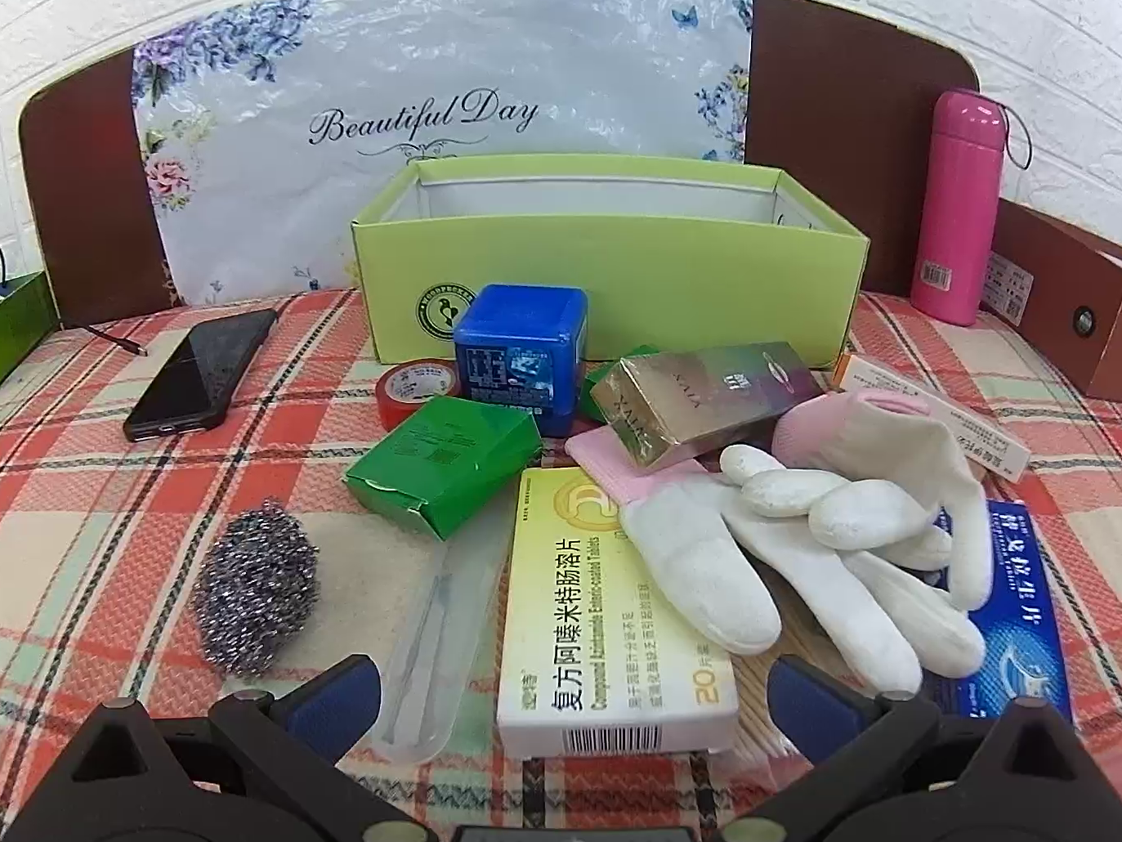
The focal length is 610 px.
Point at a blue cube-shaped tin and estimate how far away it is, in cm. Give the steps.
Pixel: (520, 340)
Endpoints: (456, 355), (582, 363)
Apparent size = √((582 - 456)² + (363 - 355)²) = 126 px
True size ≈ 5.7 cm
Distance = focal length × true size / apparent size = 610 × 5.7 / 126 = 27.6 cm
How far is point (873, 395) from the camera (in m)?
0.210
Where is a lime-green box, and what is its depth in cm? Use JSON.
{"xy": [683, 251], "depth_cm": 29.0}
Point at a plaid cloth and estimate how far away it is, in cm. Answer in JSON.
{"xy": [60, 572], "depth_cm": 21.8}
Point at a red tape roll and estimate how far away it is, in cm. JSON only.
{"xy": [410, 384], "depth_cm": 29.6}
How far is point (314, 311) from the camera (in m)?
0.400
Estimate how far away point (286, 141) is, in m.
0.365
